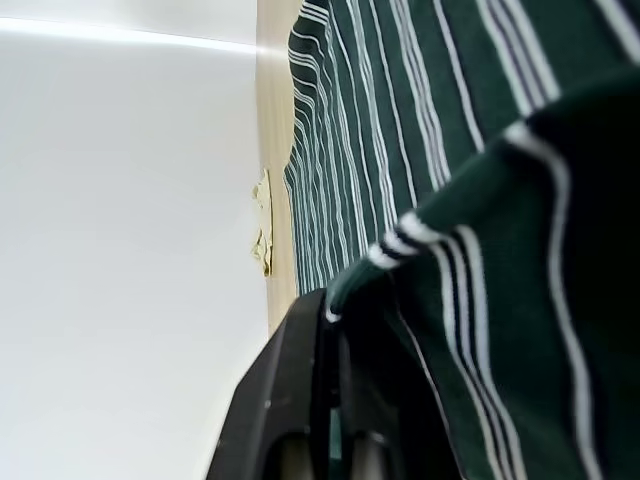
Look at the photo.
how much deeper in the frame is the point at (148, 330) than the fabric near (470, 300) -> 53.3 centimetres
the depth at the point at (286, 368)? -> 6.2 centimetres
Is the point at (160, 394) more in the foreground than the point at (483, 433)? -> no
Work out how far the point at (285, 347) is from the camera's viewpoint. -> 6.6 centimetres
